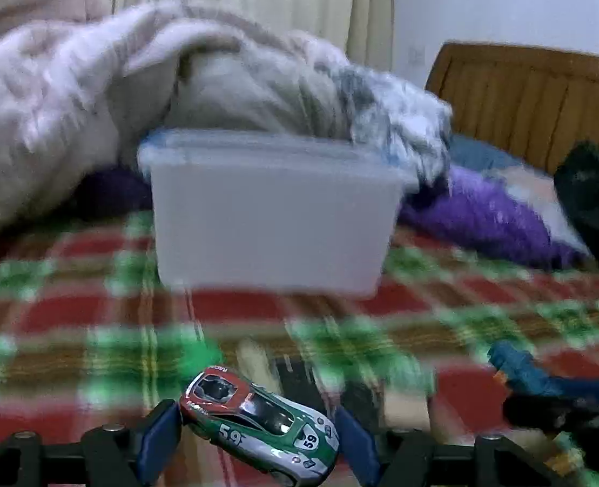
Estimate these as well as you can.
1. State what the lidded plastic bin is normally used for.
It is normally used for storing and keeping things together.
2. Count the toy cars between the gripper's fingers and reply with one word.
One
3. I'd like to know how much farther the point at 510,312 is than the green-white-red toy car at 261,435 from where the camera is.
Looks like 0.305 meters.
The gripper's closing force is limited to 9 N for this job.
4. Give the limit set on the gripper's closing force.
9 N
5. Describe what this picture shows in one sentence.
A gripper's fingers are on either side of a small toy race car above a plaid-covered bed, with a white plastic bin, rumpled bedding and a wooden headboard behind.
